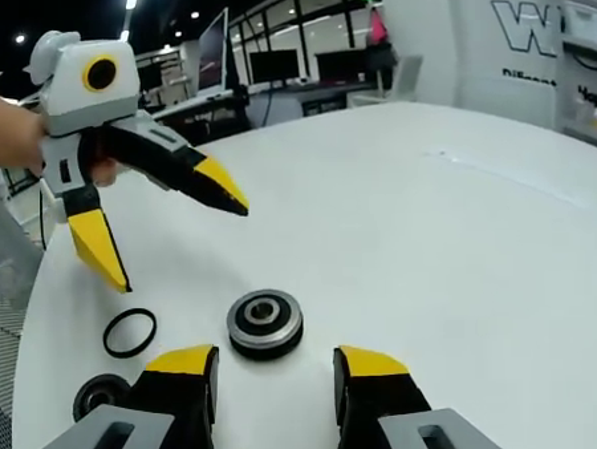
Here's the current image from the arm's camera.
[INFO] the spot at x=130, y=3 camera distance (cm): 221
[INFO] the spot at x=333, y=346 z-depth (cm): 15
[INFO] range to the spot at x=403, y=241 (cm): 22
[INFO] the spot at x=178, y=243 compared to the spot at x=377, y=87, nearer: spot at x=178, y=243
